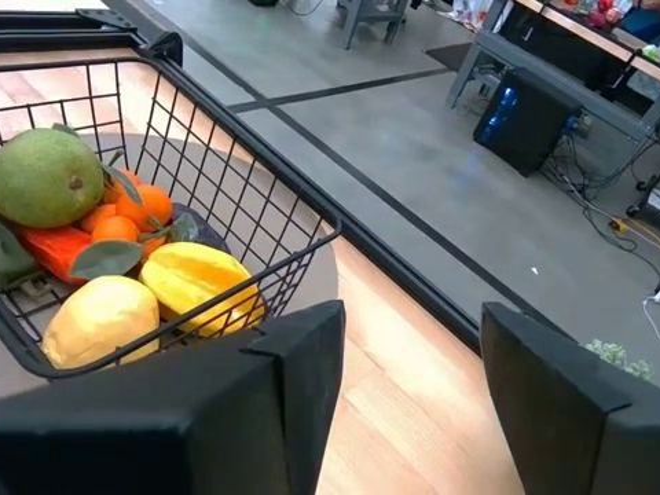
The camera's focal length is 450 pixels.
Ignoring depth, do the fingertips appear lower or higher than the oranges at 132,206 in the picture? Lower.
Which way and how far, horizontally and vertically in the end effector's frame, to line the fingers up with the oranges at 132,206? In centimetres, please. Left by 21.3 centimetres, down by 4.2 centimetres.
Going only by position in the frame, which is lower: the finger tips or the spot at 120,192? The finger tips.
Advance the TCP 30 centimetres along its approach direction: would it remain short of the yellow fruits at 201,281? No.
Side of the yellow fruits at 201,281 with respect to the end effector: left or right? Left.
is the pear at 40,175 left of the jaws Yes.
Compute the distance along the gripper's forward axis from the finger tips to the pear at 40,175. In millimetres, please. 234 millimetres.
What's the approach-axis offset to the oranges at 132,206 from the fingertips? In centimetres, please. 25.5 centimetres.
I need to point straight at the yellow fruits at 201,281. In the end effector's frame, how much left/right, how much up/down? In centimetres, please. Left by 14.9 centimetres, down by 9.0 centimetres.
